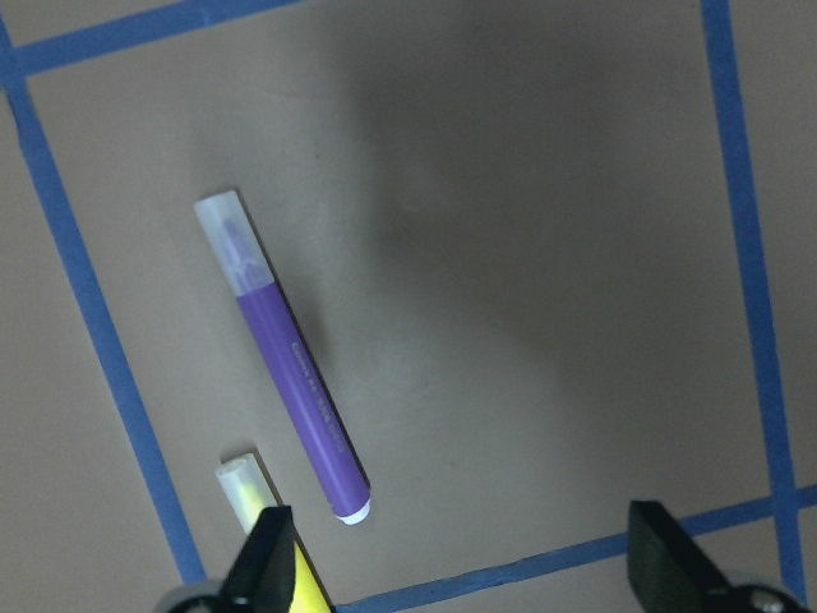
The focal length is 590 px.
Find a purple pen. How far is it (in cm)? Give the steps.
Location: (222, 217)
Endpoints: (213, 197), (361, 520)
Apparent size = sqrt((361 - 213)**2 + (520 - 197)**2) = 355 px
Real size ~ 12.8 cm
Depth = focal length * real size / apparent size = 590 * 12.8 / 355 = 21.3 cm
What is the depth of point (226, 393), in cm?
21.5
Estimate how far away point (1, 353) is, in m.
0.202
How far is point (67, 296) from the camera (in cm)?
20.4
